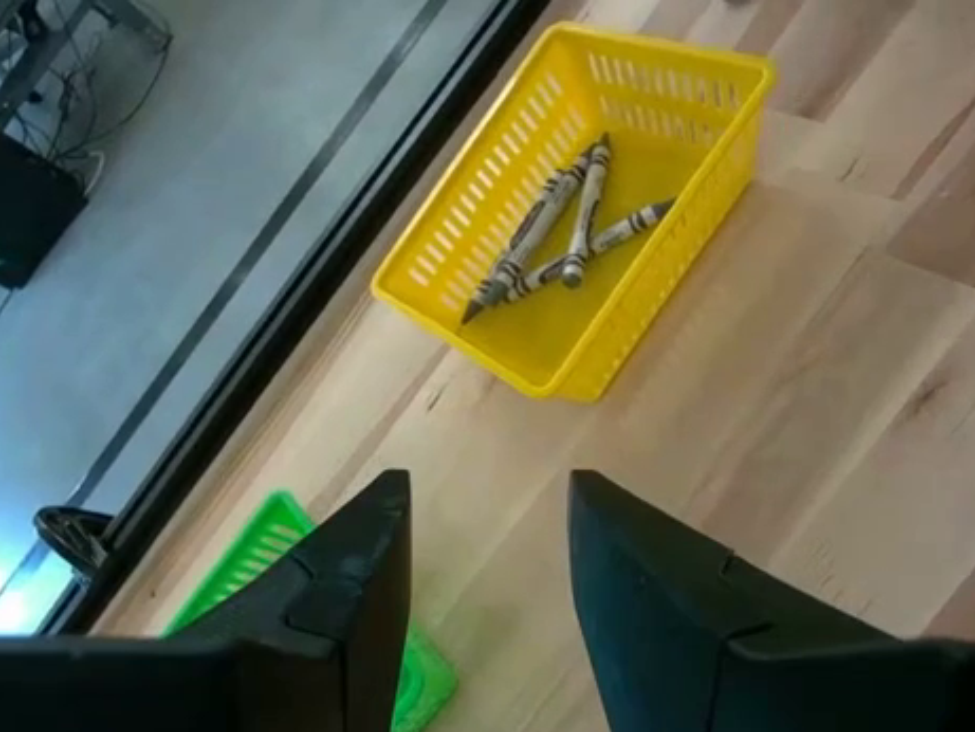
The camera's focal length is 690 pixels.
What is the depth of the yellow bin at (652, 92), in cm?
29.3
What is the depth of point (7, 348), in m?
2.552
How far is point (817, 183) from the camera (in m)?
0.283
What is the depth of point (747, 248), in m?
0.290
